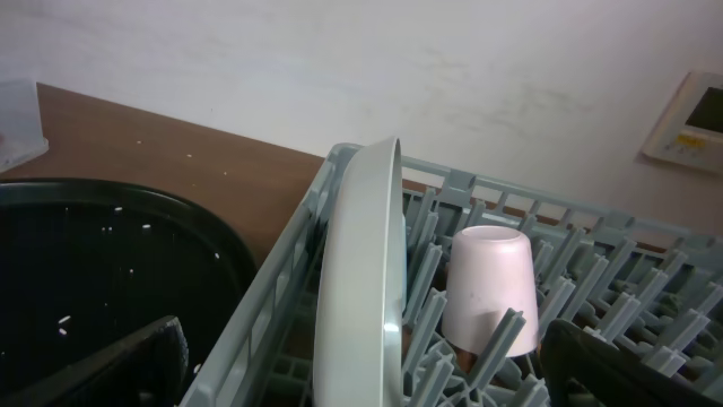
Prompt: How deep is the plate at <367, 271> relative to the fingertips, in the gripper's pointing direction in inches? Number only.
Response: 0.6

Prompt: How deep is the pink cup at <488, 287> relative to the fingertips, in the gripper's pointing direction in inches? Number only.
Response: 5.8

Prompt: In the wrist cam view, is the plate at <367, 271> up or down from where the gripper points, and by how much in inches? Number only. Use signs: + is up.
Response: 0.4

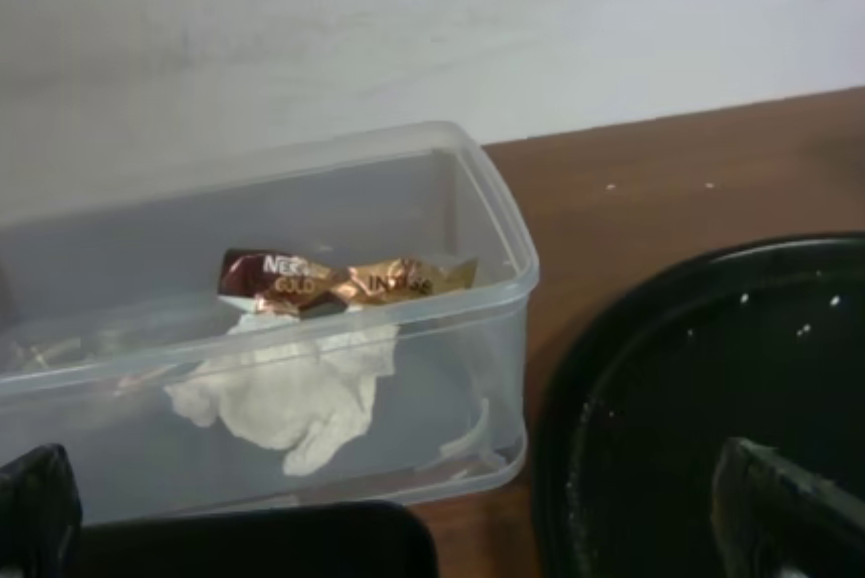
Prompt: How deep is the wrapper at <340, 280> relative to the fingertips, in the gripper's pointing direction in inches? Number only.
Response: 10.9

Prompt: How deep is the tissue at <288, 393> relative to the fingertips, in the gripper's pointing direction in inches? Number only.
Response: 5.4

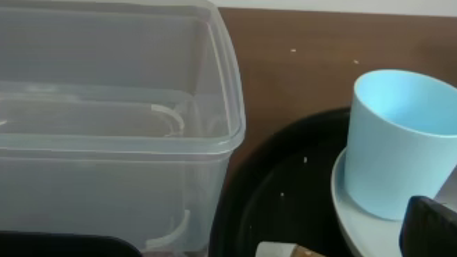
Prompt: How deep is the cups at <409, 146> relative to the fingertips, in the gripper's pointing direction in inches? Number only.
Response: 6.0

